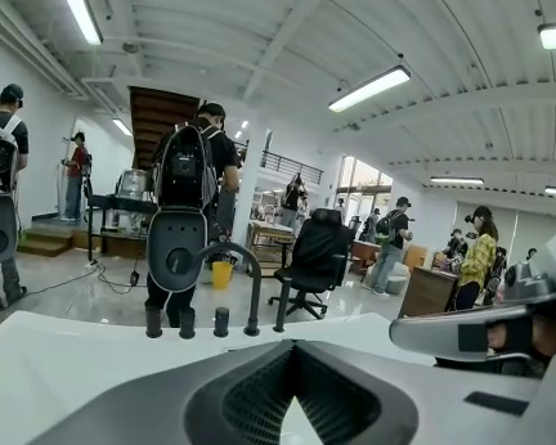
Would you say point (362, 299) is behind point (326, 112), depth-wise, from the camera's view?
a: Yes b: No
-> b
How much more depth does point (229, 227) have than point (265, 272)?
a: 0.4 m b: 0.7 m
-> b
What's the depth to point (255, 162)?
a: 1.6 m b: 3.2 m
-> b
